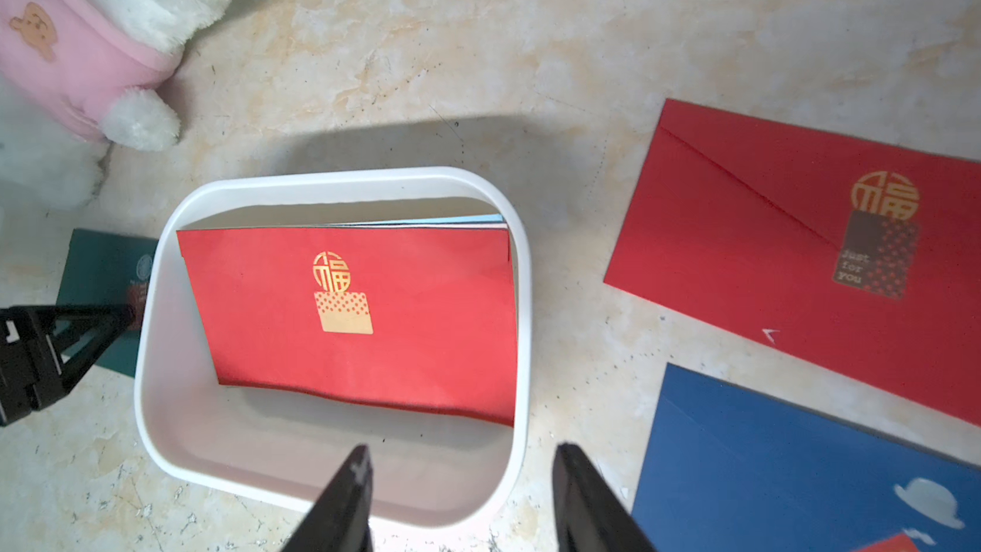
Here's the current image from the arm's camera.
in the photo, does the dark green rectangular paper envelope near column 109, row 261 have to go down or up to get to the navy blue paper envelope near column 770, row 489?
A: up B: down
B
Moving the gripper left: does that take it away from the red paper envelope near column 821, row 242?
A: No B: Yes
B
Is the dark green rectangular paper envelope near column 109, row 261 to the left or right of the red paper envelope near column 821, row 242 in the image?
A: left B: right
A
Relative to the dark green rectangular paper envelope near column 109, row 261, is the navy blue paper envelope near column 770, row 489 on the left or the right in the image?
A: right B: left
A
